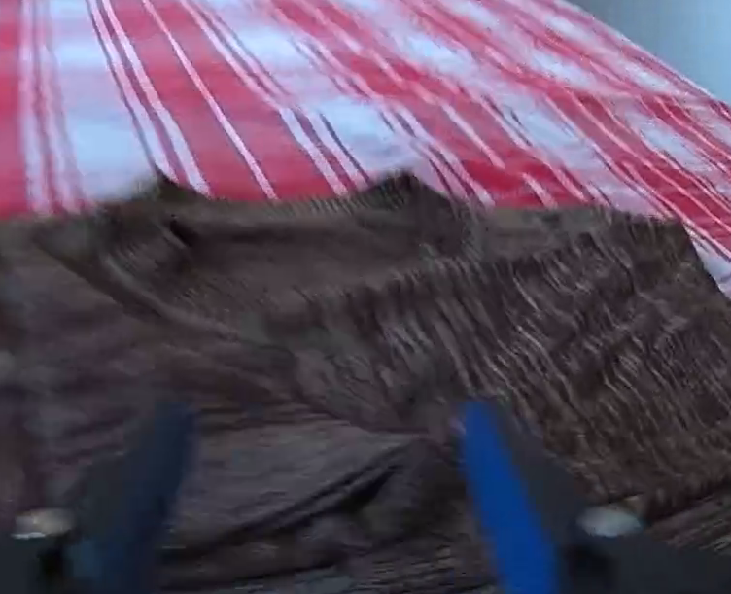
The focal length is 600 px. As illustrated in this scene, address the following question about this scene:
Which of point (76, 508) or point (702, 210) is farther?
point (702, 210)

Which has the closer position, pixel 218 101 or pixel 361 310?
pixel 361 310

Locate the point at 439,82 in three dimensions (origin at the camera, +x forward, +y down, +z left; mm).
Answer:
(486, -184, -66)

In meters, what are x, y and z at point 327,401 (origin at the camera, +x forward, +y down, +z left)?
(0.207, 0.037, 0.013)

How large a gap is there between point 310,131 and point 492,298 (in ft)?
0.56

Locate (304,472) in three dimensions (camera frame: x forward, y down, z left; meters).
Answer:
(0.180, 0.055, 0.018)

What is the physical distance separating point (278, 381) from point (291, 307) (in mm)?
40

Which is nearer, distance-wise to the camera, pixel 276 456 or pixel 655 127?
pixel 276 456

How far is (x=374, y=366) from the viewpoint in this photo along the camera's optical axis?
225mm

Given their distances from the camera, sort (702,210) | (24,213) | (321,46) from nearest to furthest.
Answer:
(24,213) → (702,210) → (321,46)

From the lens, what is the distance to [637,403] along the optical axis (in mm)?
228

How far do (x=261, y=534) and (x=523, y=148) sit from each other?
34.6cm

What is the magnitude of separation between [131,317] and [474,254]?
0.543 ft

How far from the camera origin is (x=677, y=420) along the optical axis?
0.734ft

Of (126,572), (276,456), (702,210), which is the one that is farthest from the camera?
(702,210)

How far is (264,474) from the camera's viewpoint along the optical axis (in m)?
0.18

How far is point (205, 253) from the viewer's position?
0.25 meters

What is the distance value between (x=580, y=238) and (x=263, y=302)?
7.10 inches

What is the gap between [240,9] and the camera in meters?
0.54

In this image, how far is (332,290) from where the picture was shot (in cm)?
25.3

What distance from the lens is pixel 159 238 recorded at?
24.3 cm

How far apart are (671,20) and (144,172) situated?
191.5cm

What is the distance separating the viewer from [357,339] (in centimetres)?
23.4
